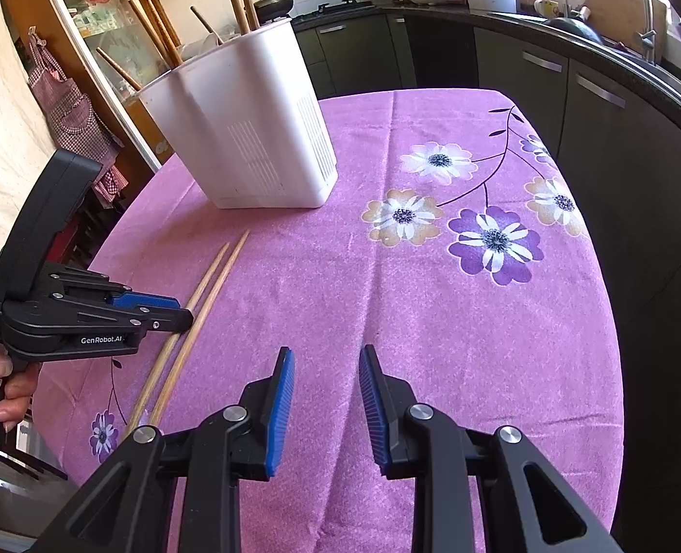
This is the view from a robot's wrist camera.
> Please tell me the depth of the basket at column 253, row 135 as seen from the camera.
19.9 centimeters.
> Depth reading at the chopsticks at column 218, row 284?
23.1 centimeters.
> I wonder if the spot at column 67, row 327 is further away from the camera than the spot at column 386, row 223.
No.
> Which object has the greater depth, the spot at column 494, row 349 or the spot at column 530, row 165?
The spot at column 530, row 165.
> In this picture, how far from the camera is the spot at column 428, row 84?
116.6 centimeters.
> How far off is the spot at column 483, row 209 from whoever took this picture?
21.1 centimeters.
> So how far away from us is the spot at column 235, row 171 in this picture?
24.0 centimeters.
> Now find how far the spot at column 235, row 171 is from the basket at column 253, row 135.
5.1 centimeters.
